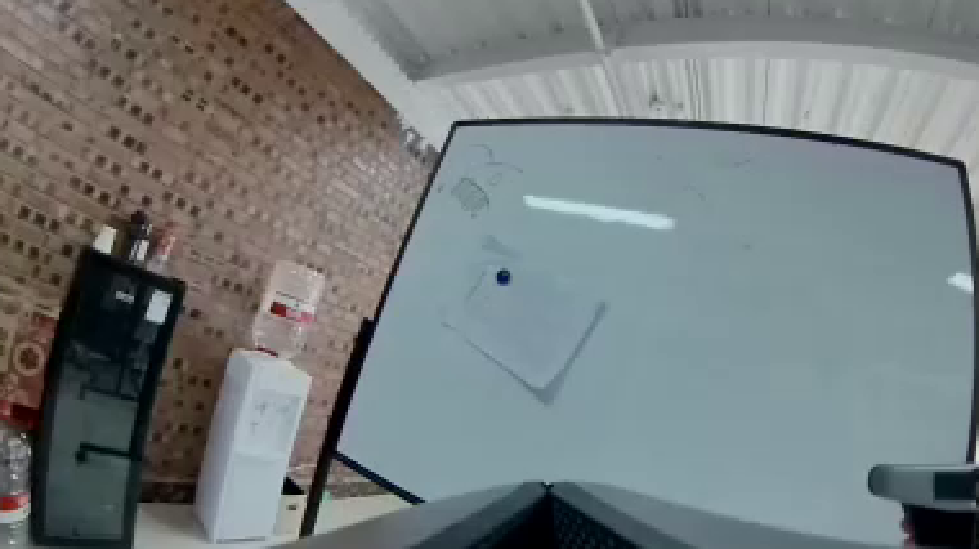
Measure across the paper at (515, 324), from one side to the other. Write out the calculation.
True span ~ 19.8 cm
Opposite edges: (493, 360), (549, 273)
Span in pixels = sqrt((549 - 493)**2 + (360 - 273)**2) = 103 px
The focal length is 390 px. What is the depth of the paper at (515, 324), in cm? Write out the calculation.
Distance = focal length * true span / span in pixels = 390 * 19.8 / 103 = 75.0 cm
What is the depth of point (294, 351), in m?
1.93
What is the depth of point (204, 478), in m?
1.49
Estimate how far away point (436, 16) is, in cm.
184.0
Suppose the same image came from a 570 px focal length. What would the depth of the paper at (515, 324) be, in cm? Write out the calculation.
Distance = focal length * true span / span in pixels = 570 * 19.8 / 103 = 109.6 cm
